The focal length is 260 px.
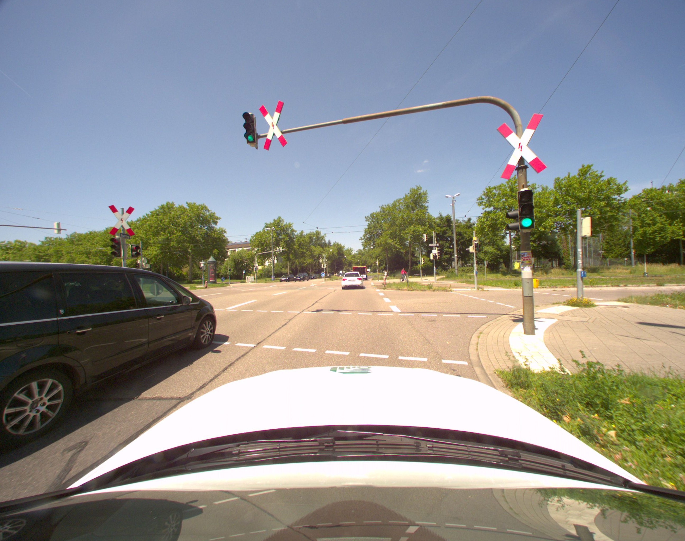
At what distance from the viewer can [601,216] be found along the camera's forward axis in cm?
3212

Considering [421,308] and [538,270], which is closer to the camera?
[421,308]

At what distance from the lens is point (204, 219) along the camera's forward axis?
4961 centimetres

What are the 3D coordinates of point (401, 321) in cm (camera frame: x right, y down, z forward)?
(158, 150, 747)

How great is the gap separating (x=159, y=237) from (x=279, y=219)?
75.3ft

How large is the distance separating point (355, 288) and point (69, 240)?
10501 centimetres

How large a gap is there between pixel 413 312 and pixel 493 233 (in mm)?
42848

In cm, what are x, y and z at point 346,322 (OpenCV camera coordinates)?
(-1, 153, 736)

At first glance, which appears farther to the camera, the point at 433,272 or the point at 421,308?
the point at 433,272

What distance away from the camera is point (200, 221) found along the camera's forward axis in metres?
49.9

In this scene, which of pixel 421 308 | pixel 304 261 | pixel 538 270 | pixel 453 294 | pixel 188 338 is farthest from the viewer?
pixel 304 261

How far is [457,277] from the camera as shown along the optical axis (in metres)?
35.6

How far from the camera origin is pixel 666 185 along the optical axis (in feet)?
110

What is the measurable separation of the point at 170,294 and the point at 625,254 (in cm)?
6030

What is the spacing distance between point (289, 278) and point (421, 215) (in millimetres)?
26542

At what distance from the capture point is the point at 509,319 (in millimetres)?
7128

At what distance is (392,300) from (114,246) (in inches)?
3337

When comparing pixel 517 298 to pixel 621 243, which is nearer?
pixel 517 298

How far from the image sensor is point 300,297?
1485 cm

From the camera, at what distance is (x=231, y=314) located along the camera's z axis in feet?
30.9

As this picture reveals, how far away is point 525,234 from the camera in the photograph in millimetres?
37396

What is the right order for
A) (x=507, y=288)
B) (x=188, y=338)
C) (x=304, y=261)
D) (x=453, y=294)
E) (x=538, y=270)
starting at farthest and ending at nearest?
(x=304, y=261) > (x=538, y=270) > (x=507, y=288) > (x=453, y=294) > (x=188, y=338)

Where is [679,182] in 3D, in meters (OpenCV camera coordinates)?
(41.70, -10.68, 32.16)
